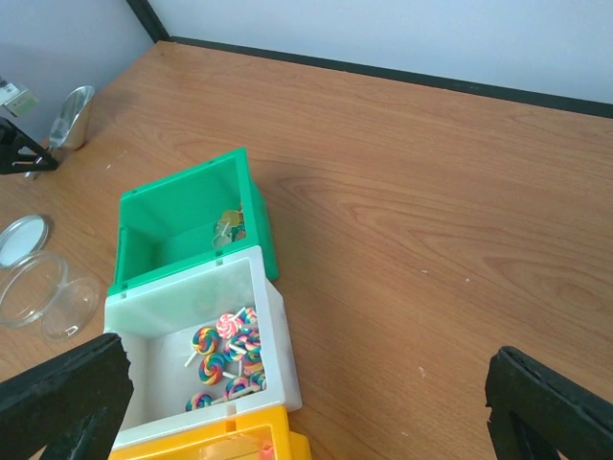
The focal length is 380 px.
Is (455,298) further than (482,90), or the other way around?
(482,90)

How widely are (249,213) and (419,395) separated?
0.641ft

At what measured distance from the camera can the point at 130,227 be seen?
1.355 ft

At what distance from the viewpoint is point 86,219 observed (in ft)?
1.676

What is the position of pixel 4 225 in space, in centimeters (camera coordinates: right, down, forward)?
(-46.0, -0.6, 56.3)

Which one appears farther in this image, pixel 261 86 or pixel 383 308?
pixel 261 86

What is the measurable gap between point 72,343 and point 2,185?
0.406 meters

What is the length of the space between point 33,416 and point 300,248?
0.324 m

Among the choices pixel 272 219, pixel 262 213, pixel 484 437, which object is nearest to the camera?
pixel 484 437

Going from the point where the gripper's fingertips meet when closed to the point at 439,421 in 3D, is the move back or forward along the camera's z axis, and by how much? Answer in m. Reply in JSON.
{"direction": "forward", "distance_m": 0.169}

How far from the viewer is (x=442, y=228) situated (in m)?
0.346

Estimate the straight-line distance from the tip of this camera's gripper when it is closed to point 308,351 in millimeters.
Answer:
236

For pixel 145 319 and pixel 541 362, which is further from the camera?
pixel 145 319

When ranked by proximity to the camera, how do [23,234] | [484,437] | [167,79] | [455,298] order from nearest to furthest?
1. [484,437]
2. [455,298]
3. [23,234]
4. [167,79]

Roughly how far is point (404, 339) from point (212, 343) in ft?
0.561

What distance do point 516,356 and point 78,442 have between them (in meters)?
0.097

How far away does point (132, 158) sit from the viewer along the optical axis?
56.1cm

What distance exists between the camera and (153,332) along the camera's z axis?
0.359 meters

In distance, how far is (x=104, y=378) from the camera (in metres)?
0.079

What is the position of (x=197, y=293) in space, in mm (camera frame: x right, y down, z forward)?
(-94, 55, 322)

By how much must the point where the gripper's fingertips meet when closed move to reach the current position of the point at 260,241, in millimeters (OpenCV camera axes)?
(-39, -24, 210)

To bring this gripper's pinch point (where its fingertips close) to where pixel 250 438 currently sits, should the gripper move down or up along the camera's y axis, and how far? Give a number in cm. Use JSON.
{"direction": "down", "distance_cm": 11.6}

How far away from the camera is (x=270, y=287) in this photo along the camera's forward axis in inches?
12.28

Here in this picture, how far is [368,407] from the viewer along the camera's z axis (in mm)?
283

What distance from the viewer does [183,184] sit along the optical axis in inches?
15.07

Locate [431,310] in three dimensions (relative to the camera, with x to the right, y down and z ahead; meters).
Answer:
(0.103, 0.067, 0.309)

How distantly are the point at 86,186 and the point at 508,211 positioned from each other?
55.8 centimetres
